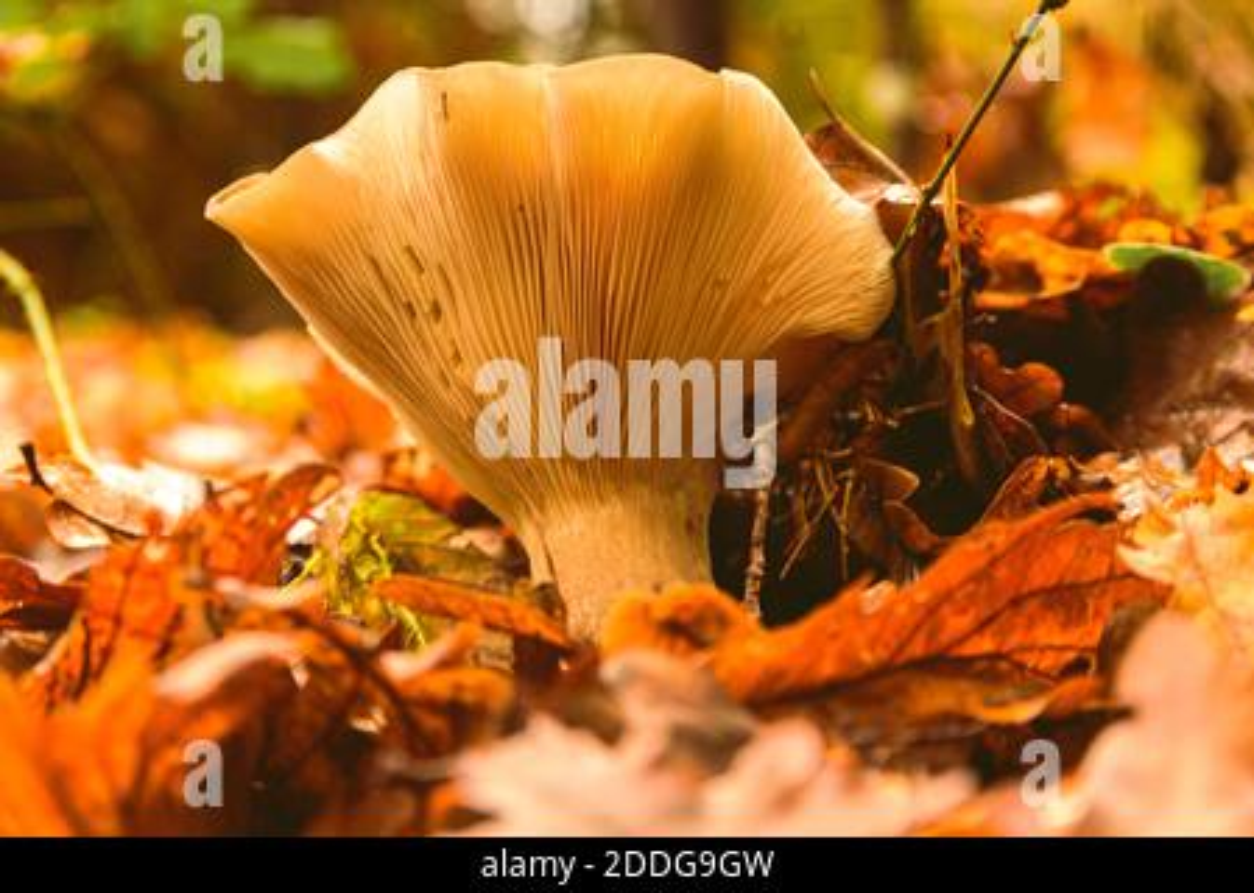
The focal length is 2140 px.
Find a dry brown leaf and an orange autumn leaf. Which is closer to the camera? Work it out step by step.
Dry brown leaf: at (688, 785), depth ~ 27.3 cm
Orange autumn leaf: at (959, 612), depth ~ 31.1 cm
Comparison: 27.3 < 31.1
Closer to the camera: dry brown leaf
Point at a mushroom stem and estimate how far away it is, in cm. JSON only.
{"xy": [621, 548], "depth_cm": 37.5}
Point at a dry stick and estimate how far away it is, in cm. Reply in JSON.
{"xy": [758, 551], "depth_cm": 37.2}
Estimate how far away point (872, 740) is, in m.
0.299
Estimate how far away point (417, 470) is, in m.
0.446
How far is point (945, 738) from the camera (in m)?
0.303
